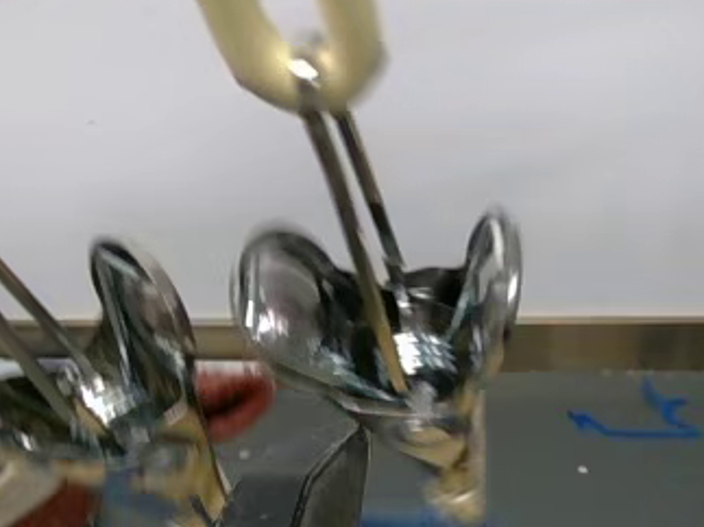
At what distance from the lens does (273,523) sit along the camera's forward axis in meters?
0.074

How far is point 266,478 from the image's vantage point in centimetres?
8.4

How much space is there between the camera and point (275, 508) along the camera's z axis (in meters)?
0.076

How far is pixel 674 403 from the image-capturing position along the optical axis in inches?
37.33

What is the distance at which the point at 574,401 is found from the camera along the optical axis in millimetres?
977

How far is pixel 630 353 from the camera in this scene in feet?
3.237

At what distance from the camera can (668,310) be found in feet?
3.160
